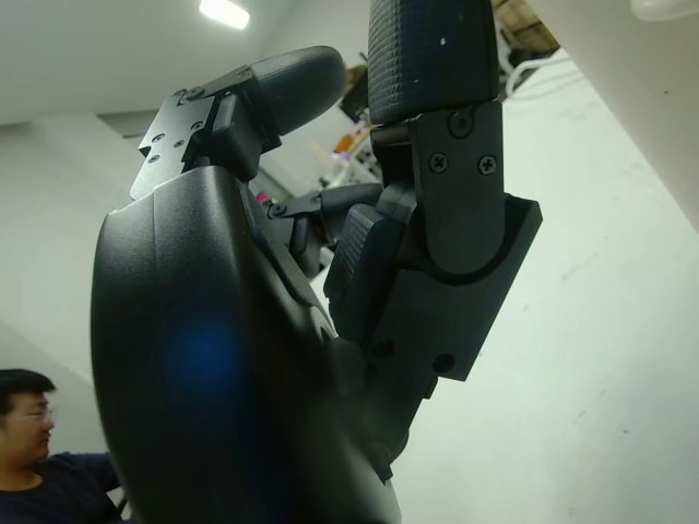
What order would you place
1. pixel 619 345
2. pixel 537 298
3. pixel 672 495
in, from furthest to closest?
1. pixel 537 298
2. pixel 619 345
3. pixel 672 495

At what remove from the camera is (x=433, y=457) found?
0.197 meters

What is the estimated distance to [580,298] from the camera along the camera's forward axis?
0.186 meters

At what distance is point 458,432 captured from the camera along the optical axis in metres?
0.194

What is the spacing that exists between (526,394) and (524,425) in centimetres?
1.6

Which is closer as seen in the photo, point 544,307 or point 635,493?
point 635,493

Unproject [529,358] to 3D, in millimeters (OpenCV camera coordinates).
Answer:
(109, 61, 188)

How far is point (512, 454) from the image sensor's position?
0.526 ft

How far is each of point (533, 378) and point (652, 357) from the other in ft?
0.180

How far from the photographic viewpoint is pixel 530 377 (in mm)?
180

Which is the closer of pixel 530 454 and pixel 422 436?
pixel 530 454

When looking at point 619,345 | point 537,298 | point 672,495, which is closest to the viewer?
point 672,495

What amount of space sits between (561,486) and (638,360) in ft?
0.211

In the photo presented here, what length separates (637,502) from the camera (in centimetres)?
11.1

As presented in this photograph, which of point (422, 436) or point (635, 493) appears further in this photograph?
point (422, 436)

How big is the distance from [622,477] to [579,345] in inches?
2.52

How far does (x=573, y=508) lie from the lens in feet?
0.413

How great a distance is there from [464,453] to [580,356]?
0.082m

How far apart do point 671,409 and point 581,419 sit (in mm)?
34

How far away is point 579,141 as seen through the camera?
0.961 ft

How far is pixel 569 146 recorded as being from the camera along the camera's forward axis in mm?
302

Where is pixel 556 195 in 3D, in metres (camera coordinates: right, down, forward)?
(0.178, -0.048, 0.268)

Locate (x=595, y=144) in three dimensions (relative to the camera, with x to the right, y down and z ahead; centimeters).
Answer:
(21.4, -9.2, 27.1)
